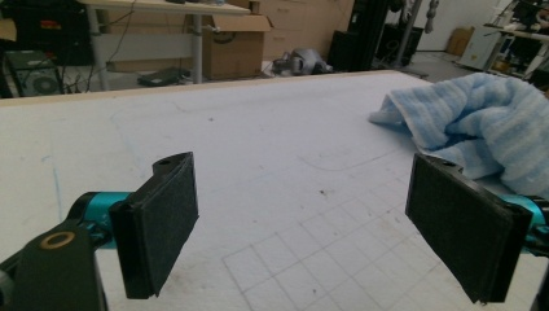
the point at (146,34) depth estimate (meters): 1.645
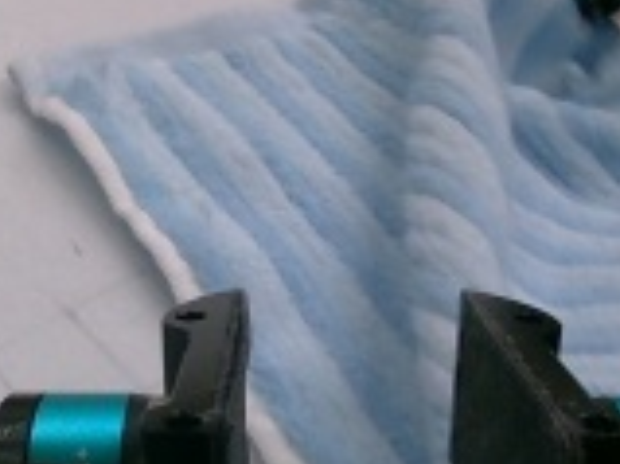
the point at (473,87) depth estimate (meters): 0.214
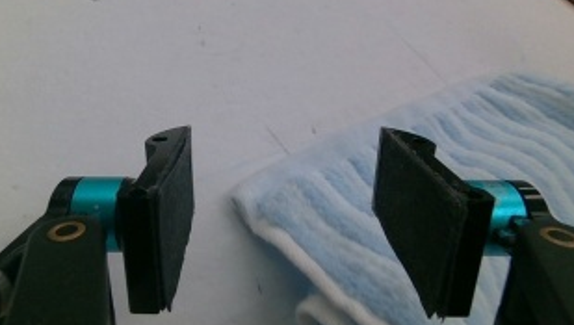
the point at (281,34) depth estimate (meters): 0.231
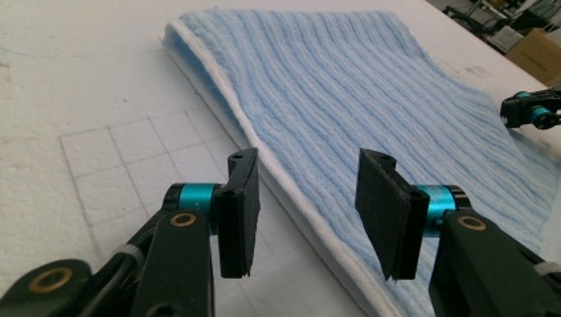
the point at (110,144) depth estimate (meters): 0.133
